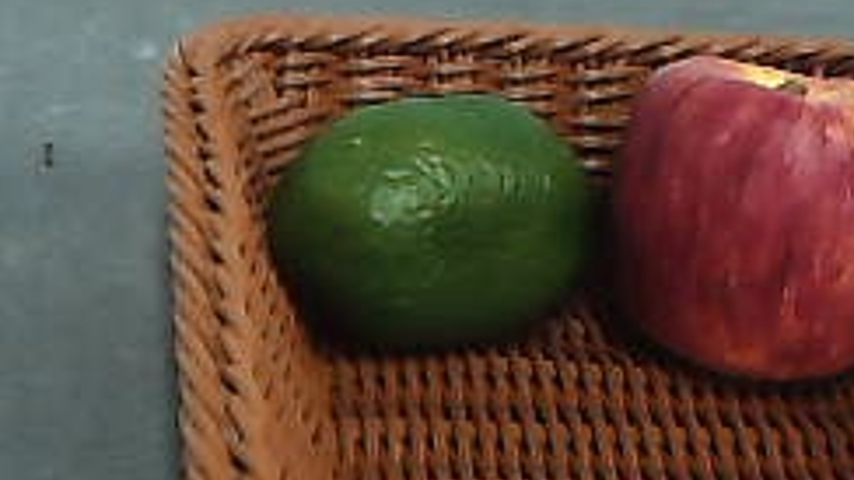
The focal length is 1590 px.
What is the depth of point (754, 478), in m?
0.343
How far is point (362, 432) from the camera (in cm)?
34.6
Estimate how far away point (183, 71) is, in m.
0.379
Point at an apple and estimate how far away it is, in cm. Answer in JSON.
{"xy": [768, 187], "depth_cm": 33.7}
